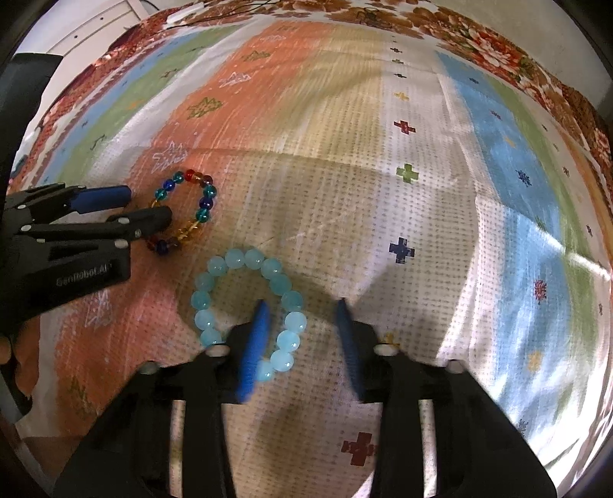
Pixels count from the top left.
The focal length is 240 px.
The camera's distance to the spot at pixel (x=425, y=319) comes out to 0.112m.
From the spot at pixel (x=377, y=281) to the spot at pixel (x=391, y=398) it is 0.073m.
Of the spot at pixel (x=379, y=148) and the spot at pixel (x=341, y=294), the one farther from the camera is the spot at pixel (x=379, y=148).
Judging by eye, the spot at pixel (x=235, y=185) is 0.149m from the camera.
